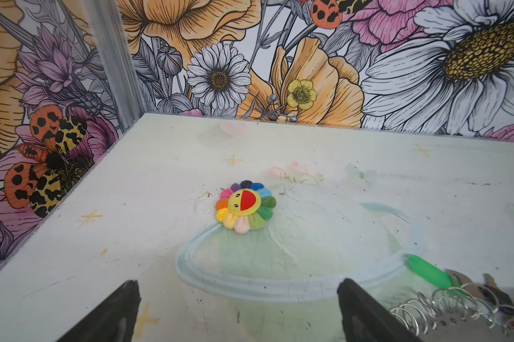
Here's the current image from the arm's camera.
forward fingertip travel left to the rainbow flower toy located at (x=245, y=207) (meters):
0.132
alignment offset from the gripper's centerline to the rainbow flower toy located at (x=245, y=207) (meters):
right by 0.010, then down by 0.047
